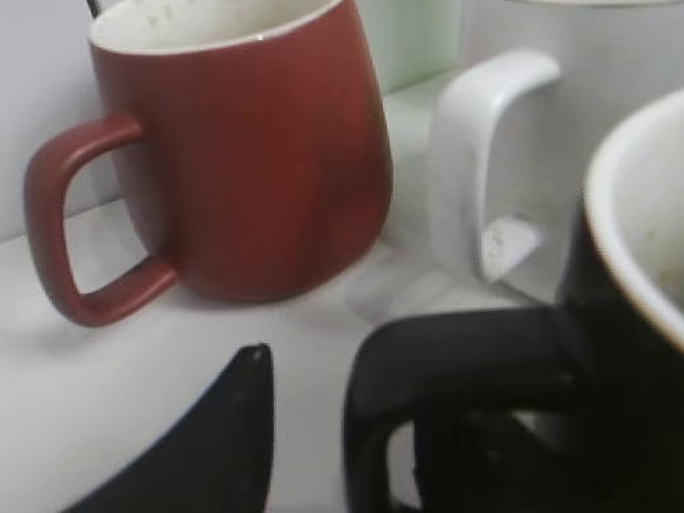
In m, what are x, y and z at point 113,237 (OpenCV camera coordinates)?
(-0.089, -0.008, 0.246)

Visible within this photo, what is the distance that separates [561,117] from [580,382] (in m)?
0.092

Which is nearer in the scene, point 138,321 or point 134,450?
point 134,450

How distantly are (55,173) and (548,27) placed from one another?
122mm

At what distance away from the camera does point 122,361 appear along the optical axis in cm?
19.0

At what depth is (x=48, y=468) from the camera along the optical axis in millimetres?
164

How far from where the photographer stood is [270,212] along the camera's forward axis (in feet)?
0.587

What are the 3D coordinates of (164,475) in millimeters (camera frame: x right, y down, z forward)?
(-21, 26, 76)

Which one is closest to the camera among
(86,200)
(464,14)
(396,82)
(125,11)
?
(464,14)

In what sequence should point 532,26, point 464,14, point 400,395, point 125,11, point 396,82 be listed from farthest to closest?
point 396,82 → point 125,11 → point 464,14 → point 532,26 → point 400,395

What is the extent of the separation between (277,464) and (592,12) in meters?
0.125

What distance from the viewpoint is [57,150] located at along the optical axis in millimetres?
158

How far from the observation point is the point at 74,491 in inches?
6.19

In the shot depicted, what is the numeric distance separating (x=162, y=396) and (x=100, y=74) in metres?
0.089

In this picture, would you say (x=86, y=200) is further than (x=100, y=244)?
Yes

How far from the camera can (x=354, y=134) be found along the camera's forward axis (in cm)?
18.4

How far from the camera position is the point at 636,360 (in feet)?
0.236

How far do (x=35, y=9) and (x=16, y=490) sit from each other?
162 mm

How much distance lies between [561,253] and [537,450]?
9.8 cm

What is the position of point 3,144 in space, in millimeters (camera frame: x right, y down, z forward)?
(-128, -42, 239)

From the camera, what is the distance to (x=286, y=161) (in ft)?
0.566

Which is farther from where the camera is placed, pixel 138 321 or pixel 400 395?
pixel 138 321

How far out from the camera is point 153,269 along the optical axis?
192 millimetres
